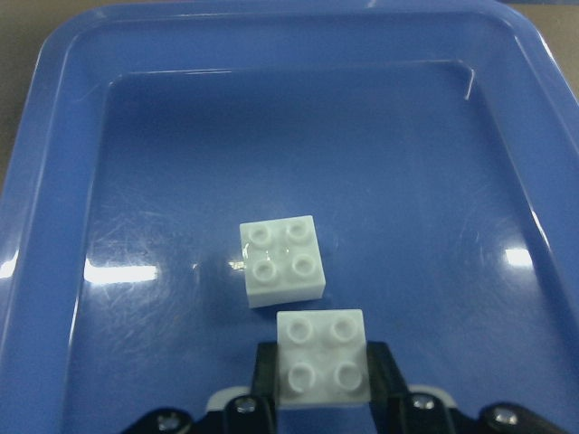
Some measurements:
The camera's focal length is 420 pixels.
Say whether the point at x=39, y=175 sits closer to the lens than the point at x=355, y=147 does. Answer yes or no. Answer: Yes.
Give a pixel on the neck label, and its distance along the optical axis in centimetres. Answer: Not in this picture.
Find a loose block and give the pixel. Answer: x=281, y=261
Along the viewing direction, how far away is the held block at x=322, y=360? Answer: Approx. 14.5 cm.
